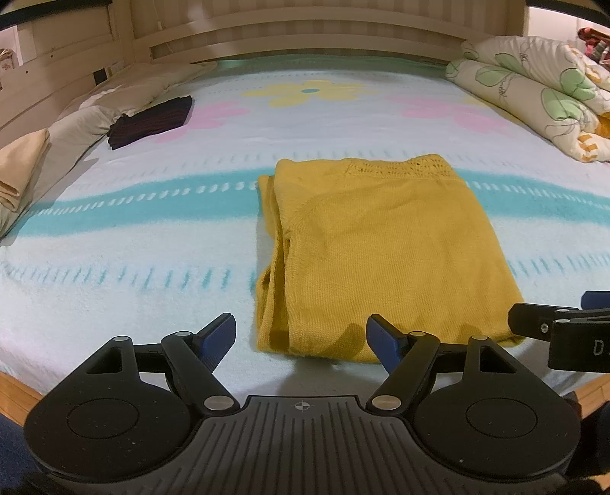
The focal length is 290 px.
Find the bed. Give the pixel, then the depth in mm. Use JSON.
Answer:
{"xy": [153, 236], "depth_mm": 267}

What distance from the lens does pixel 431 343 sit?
91 mm

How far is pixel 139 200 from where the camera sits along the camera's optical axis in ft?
1.059

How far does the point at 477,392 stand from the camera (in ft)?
0.190

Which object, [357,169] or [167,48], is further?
[167,48]

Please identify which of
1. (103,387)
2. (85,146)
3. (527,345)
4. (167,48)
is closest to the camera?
(103,387)

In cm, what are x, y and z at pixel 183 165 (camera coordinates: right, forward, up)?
(-17.7, 38.1, 13.4)

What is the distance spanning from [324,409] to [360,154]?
370 millimetres

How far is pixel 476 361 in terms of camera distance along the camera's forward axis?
0.073 m

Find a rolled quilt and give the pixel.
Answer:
(534, 84)

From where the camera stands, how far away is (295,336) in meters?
0.153

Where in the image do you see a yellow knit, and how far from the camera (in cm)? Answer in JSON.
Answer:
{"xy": [385, 248], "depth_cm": 20.2}

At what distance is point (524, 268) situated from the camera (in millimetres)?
210

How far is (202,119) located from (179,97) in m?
0.265

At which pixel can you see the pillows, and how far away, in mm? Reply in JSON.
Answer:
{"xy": [80, 122], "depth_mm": 486}

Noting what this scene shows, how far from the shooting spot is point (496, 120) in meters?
0.518

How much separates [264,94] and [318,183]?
52.2 centimetres

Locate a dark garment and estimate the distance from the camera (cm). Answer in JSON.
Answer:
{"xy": [151, 122], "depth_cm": 53.9}

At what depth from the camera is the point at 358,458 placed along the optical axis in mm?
44

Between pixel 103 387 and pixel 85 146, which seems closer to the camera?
pixel 103 387

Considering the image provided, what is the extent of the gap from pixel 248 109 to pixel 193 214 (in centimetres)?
38.9

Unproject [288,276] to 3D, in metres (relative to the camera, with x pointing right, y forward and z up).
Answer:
(-0.008, 0.176, -0.013)
